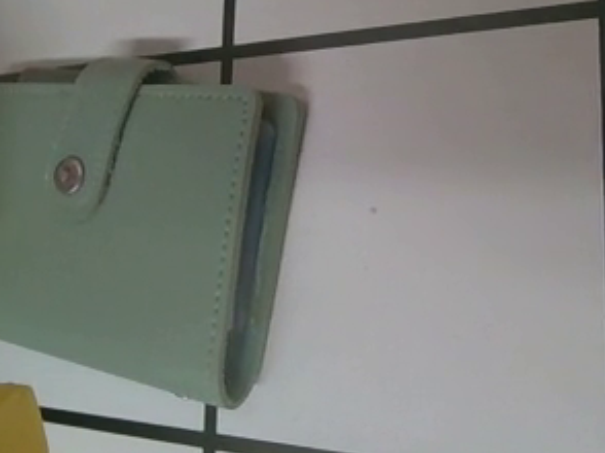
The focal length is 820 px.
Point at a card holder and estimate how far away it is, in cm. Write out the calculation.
Location: (120, 252)
Opposite edges: (86, 366), (162, 64)
Size in pixels = sqrt((162 - 86)^2 + (366 - 64)^2) = 311 px
True size ≈ 8.1 cm
Distance = focal length * true size / size in pixels = 820 * 8.1 / 311 = 21.4 cm
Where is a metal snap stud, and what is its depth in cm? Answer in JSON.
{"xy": [68, 176], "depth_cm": 21.5}
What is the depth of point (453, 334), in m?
0.179
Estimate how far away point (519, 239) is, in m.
0.175
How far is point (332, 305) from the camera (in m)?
0.194
